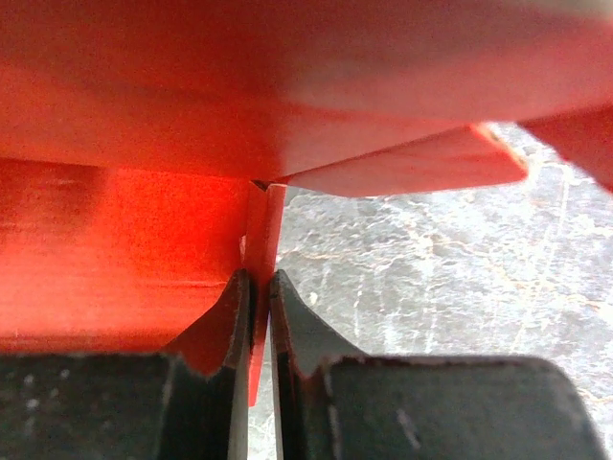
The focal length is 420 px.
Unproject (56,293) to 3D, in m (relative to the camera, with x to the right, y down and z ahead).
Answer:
(-0.089, 0.023, 0.138)

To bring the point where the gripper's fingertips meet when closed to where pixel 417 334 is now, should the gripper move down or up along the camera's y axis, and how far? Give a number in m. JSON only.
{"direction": "down", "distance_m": 0.030}

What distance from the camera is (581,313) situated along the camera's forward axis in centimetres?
21.6

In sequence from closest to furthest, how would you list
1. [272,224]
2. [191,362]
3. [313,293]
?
[191,362], [272,224], [313,293]

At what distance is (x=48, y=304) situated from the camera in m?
0.138

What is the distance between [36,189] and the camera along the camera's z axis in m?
0.130

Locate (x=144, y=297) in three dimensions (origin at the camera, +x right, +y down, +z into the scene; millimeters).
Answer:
(-60, 25, 147)

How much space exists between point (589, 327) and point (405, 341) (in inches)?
3.95

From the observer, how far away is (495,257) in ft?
0.642

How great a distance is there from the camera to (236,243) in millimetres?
152

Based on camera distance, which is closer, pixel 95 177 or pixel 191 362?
pixel 191 362

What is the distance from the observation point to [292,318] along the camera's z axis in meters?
0.098

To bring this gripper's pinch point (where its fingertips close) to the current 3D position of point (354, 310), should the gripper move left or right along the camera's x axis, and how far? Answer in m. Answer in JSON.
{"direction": "right", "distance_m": 0.037}

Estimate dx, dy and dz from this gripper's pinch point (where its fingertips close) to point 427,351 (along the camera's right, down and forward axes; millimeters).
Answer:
(71, 38, 46)

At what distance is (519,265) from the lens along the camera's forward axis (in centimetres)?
20.0

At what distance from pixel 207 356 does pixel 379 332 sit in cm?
12.4

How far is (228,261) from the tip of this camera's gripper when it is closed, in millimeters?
15

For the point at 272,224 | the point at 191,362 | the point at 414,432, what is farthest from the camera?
the point at 272,224

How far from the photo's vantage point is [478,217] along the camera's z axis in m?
0.189

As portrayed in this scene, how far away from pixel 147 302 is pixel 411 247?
0.110m

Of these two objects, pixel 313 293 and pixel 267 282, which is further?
pixel 313 293

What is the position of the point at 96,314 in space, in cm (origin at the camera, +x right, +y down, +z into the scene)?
(-7.7, 3.1, 14.3)

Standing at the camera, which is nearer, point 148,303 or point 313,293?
point 148,303

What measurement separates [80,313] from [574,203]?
217 millimetres

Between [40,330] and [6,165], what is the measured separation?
59 millimetres

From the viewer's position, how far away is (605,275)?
21.6cm

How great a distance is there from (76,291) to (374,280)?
0.118 metres
